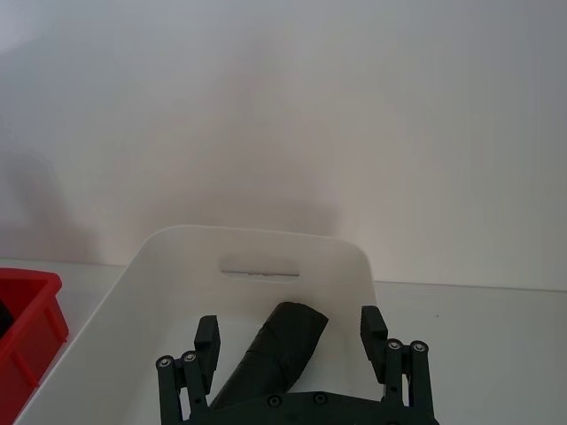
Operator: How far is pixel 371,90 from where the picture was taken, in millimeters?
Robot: 317 millimeters.
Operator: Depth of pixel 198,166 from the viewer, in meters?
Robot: 0.369 meters.
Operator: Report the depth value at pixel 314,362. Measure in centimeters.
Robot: 32.9 centimeters.
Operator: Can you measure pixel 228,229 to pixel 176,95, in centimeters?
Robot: 13.6 centimeters.
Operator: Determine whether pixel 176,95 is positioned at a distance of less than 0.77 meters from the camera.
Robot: Yes.
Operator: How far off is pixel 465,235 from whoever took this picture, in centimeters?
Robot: 39.9 centimeters.
